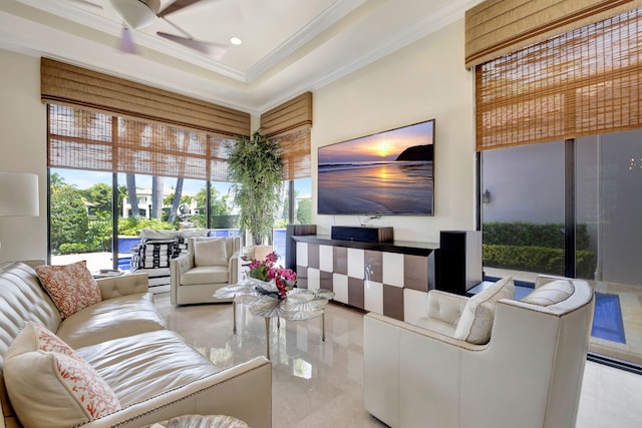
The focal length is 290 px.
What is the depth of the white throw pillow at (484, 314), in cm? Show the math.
Edge pixels: (508, 277), (469, 343)
True size ≈ 33.1 cm
Size in pixels = sqrt((508 - 469)^2 + (343 - 277)^2) = 77 px
Distance = focal length * true size / size in pixels = 290 * 33.1 / 77 = 124.7 cm
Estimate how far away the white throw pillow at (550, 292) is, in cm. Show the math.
Edge pixels: (521, 301), (571, 280)
True size ≈ 23.2 cm
Size in pixels = sqrt((571 - 521)^2 + (301 - 280)^2) = 54 px
Distance = focal length * true size / size in pixels = 290 * 23.2 / 54 = 124.6 cm
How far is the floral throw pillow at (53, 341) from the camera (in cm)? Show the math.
Edge pixels: (28, 322), (81, 359)
True size ≈ 22.5 cm
Size in pixels = sqrt((81 - 28)^2 + (359 - 322)^2) = 65 px
Distance = focal length * true size / size in pixels = 290 * 22.5 / 65 = 100.4 cm
